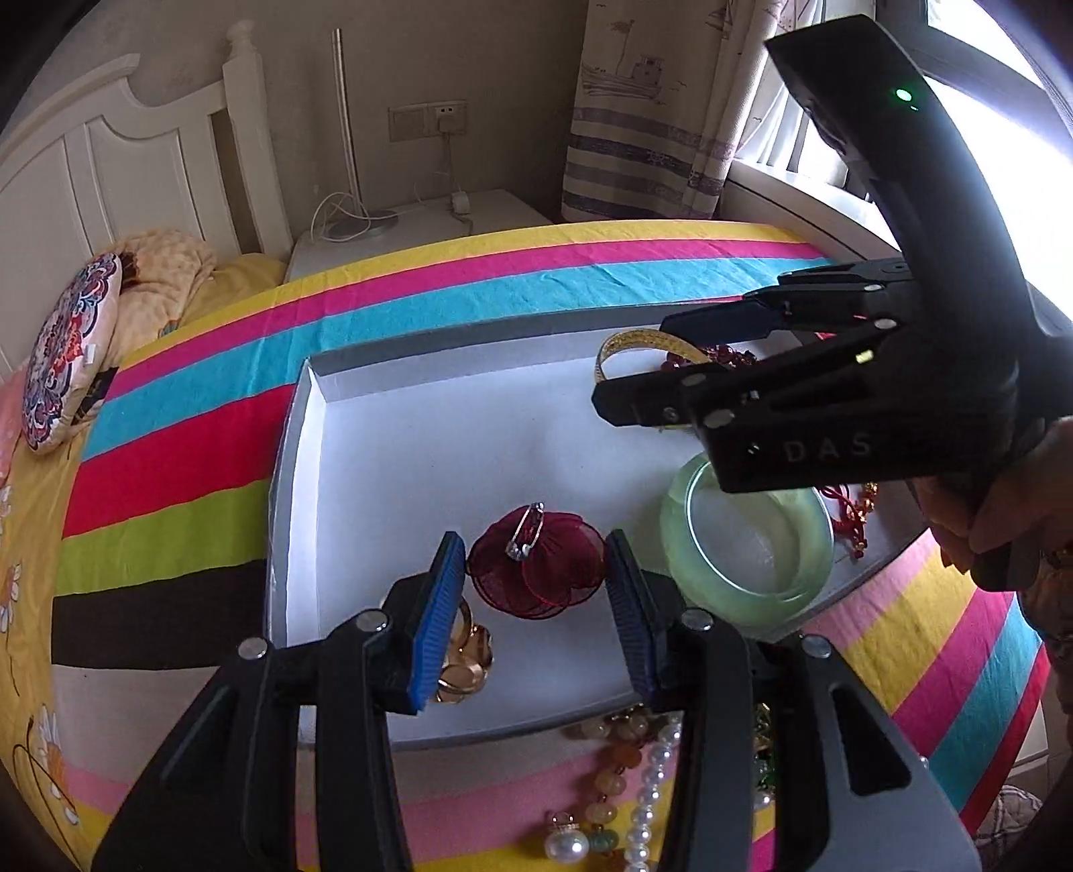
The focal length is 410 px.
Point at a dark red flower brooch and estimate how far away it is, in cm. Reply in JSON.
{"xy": [536, 571], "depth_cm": 11.0}
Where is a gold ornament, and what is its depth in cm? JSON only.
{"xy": [463, 660], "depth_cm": 10.9}
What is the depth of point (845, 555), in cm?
14.7
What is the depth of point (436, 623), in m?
0.084
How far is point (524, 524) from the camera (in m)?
0.121
